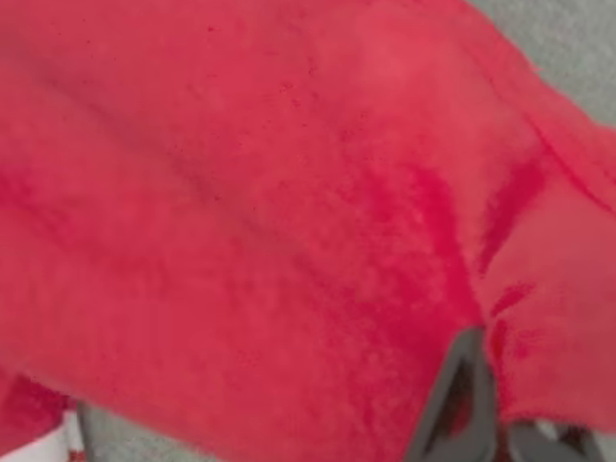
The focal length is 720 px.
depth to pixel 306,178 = 22.0 cm.
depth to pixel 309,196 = 22.0 cm.
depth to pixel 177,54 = 23.3 cm.
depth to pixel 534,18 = 22.2 cm.
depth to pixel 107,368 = 22.1 cm.
